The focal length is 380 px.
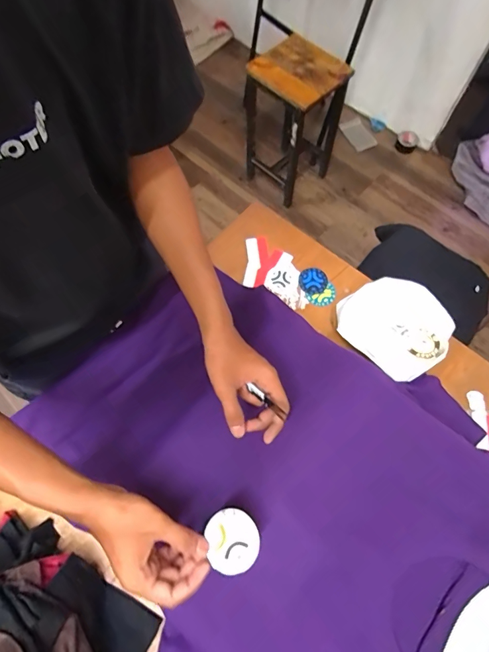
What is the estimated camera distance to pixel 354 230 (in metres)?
1.747

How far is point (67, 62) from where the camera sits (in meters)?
0.260

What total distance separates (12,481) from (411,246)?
3.805ft

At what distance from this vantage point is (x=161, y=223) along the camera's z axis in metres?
0.460

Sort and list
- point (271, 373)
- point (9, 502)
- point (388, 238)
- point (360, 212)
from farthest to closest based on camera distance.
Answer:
point (360, 212), point (388, 238), point (9, 502), point (271, 373)

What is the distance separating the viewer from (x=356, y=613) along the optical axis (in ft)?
1.498

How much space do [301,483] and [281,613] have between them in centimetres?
15.5

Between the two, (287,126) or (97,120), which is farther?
(287,126)

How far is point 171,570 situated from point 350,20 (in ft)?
6.449

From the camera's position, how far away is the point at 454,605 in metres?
0.461

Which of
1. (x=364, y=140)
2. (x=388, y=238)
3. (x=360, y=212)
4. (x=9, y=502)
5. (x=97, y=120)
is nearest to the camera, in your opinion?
(x=97, y=120)

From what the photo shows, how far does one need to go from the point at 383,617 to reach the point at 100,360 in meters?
0.604

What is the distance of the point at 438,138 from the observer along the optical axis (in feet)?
6.114

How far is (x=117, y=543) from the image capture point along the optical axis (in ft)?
1.236

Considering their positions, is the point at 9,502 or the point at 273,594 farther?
the point at 9,502

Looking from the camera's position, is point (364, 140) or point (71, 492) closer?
point (71, 492)

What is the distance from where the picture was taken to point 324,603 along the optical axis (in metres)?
0.465

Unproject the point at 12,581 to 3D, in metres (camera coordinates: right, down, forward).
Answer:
(-0.290, 0.320, 0.470)

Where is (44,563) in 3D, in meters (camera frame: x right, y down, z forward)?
(-0.274, 0.326, 0.515)

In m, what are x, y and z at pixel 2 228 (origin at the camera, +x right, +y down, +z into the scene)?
(-0.193, -0.078, 0.300)

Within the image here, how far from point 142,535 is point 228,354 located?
210 millimetres

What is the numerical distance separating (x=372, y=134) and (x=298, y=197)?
1.802 ft

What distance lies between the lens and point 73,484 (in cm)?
39.3
